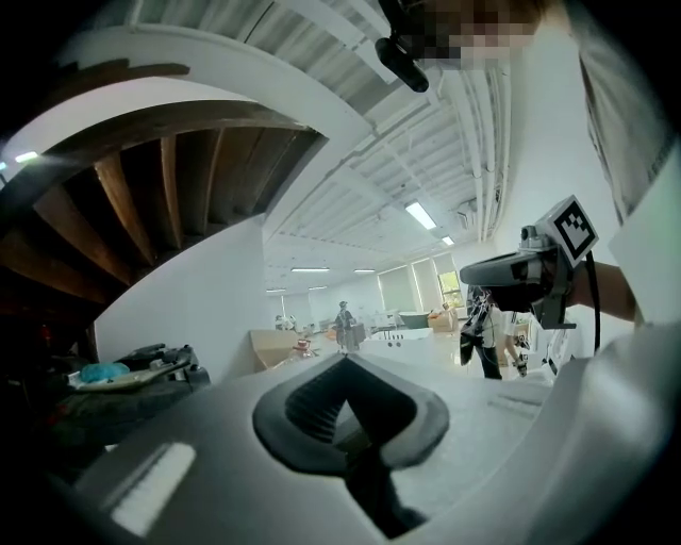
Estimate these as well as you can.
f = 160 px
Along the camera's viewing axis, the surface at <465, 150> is 1.201m out.
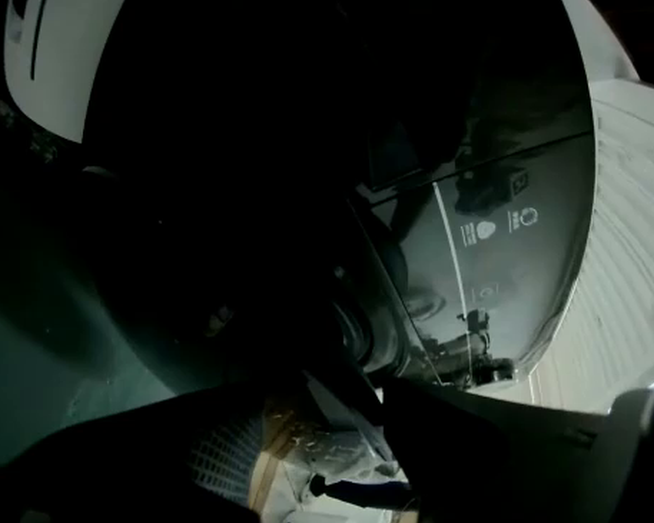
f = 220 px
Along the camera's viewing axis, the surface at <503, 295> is 0.126m out.
